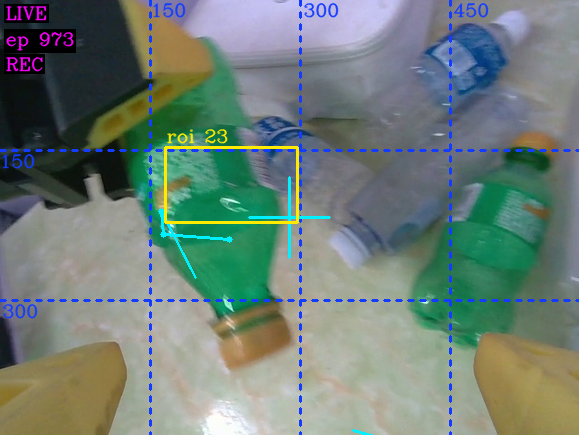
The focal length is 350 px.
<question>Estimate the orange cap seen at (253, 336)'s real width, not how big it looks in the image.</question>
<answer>About 2.0 cm.</answer>
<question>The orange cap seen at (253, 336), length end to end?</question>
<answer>Roughly 2.8 cm at its longest.</answer>
